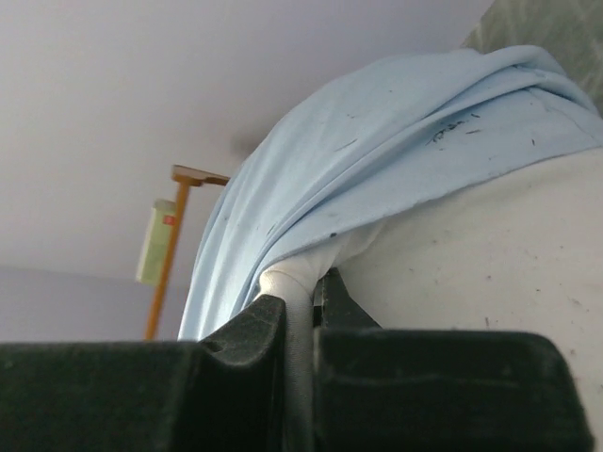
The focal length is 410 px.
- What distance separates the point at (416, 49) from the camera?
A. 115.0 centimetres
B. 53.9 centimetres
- B
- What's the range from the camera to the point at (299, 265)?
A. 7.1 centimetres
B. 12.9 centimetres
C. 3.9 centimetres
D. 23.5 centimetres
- B
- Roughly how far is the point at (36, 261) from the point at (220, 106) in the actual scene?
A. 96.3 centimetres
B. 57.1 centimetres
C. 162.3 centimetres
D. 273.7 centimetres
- B
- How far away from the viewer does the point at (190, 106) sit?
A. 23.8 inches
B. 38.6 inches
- A
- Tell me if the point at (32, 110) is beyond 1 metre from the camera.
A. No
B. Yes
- A
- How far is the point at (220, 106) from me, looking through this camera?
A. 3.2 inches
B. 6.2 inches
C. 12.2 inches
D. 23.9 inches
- D
